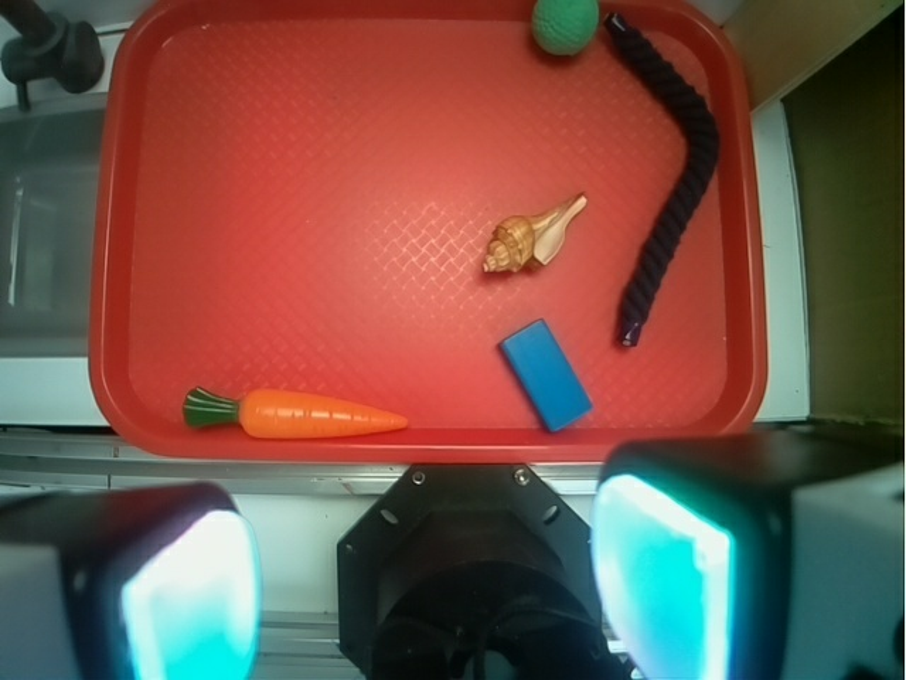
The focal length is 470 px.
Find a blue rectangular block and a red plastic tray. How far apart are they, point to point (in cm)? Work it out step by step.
Blue rectangular block: at (544, 374), depth ≈ 27.8 cm
Red plastic tray: at (285, 170), depth ≈ 29.1 cm
Difference in the image plane ≈ 20.4 cm
Depth difference = 29.1 − 27.8 = 1.3 cm
Total distance = √(difference in the image plane² + depth difference²) = √(20.4² + 1.3²) = 20.4 cm
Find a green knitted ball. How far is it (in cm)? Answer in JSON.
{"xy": [565, 24], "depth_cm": 27.0}
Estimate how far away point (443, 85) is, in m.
0.297
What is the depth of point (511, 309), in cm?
29.0
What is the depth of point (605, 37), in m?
0.303
